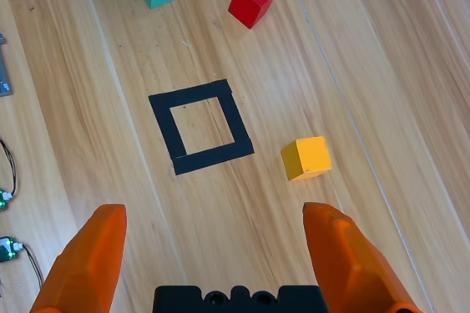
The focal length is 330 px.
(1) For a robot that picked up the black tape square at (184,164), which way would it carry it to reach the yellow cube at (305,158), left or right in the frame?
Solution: Right
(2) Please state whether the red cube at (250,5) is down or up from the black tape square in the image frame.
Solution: Up
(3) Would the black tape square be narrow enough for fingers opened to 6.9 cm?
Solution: No
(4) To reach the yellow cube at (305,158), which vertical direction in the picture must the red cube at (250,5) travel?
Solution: Down
